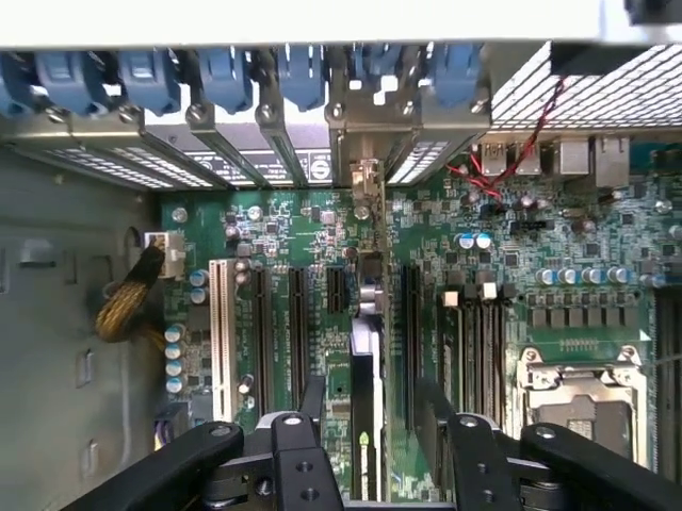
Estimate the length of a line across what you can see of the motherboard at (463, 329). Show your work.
Real size ≈ 27.0 cm
Endpoints: (168, 361), (654, 309)
Size in the image = √((654 − 168)² + (361 − 309)²) = 489 px
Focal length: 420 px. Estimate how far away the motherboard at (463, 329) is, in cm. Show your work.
Distance = focal length × real size ÷ size in the image = 420 × 27.0 ÷ 489 = 23.2 cm
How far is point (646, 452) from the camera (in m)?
0.234
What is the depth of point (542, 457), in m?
0.097
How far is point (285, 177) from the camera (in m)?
0.199
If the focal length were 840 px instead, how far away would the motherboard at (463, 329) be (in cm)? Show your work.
Distance = focal length × real size ÷ size in the image = 840 × 27.0 ÷ 489 = 46.4 cm
